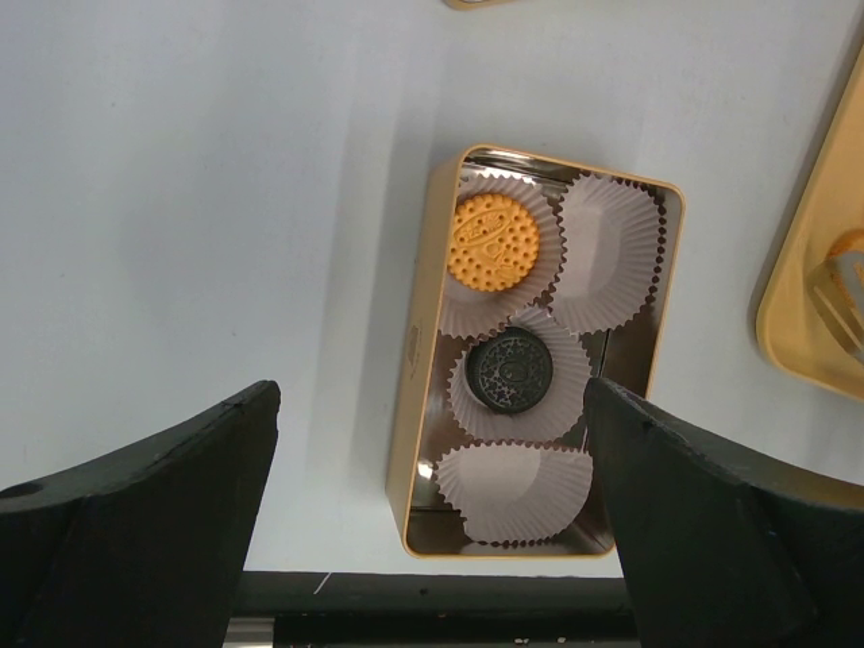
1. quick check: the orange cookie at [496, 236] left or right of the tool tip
Right.
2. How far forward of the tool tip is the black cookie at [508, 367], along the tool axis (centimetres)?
Approximately 7.6 centimetres.
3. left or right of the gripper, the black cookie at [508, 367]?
Right.
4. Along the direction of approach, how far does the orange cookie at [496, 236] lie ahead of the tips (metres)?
Approximately 0.117 metres.
